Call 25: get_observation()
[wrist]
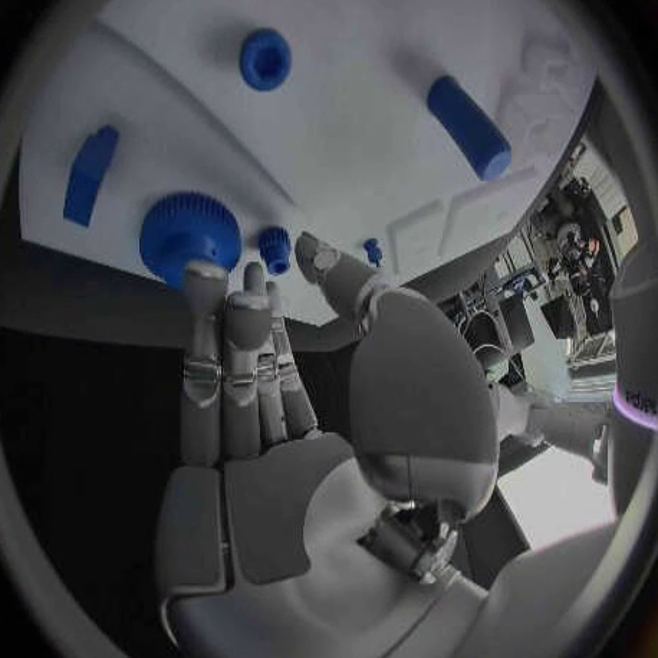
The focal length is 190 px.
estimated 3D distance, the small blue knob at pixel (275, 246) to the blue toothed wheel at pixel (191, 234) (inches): 2.0
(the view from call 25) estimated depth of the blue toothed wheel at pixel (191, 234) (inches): 3.1
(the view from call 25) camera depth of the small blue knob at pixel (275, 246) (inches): 4.5
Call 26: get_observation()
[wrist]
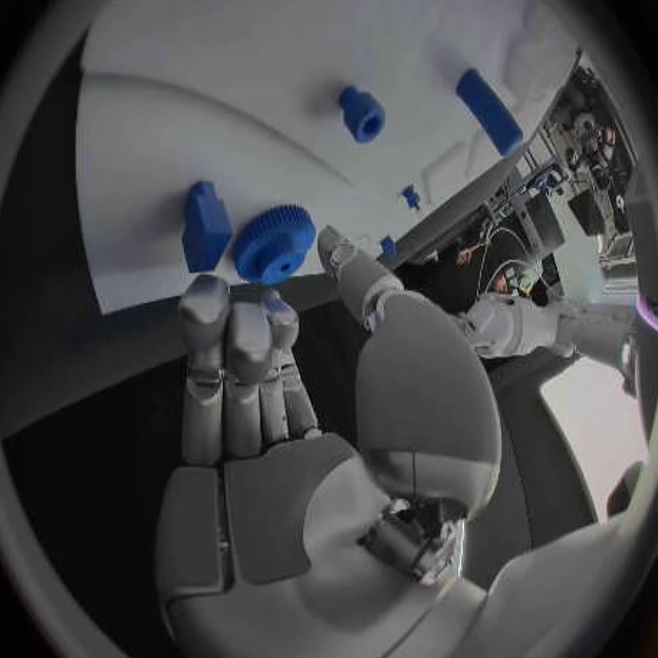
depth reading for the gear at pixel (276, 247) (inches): 4.2
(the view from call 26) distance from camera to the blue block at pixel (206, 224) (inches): 2.2
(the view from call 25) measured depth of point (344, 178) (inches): 3.8
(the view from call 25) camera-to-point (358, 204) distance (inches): 4.9
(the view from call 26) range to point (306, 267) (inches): 8.8
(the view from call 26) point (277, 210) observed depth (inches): 4.0
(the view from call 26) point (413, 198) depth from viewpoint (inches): 6.6
